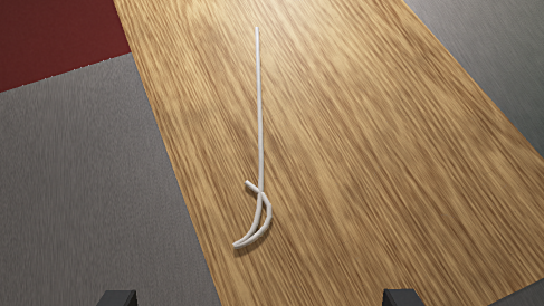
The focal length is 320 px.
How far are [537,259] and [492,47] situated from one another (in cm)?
23.0

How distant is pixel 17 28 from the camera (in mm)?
1526

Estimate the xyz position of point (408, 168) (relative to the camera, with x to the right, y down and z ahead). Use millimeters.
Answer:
(140, 16, 340)

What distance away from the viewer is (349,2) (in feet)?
1.384

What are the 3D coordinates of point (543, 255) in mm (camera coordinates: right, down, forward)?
(241, 91, 301)

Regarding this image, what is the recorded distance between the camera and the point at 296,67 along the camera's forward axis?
1.301 ft

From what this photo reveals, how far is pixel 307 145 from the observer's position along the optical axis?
36.0 cm

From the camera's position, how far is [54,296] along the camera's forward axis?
1.093 feet

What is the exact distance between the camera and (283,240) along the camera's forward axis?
328mm

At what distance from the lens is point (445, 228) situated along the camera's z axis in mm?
317

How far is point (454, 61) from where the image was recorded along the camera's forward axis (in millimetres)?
376

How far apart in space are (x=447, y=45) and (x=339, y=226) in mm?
250

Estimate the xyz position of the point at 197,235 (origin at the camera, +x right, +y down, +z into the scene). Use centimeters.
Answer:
(-8.0, 8.7, 33.9)

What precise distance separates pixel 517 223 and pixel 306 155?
0.673 ft

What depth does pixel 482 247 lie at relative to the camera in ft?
1.010
